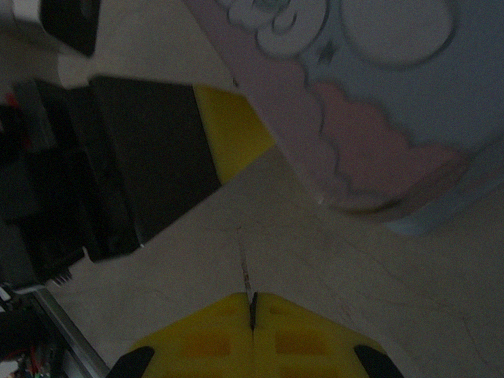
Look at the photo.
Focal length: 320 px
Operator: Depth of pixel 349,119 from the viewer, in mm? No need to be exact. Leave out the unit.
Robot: 76
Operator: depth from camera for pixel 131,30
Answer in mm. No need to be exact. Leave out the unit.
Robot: 350
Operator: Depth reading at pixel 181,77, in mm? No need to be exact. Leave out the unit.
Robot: 273
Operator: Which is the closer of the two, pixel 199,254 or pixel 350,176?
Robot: pixel 350,176
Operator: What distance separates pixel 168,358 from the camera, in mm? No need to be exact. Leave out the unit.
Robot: 61
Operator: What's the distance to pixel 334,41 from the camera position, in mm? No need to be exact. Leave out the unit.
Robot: 80
